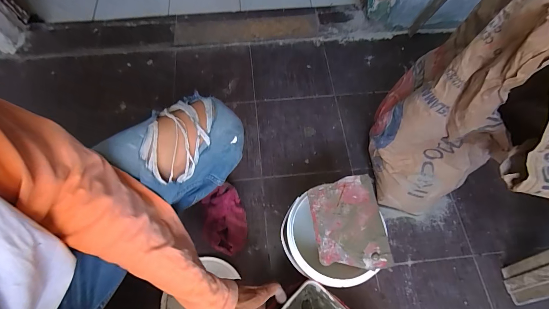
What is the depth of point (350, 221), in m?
0.525
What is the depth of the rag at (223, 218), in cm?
67.8
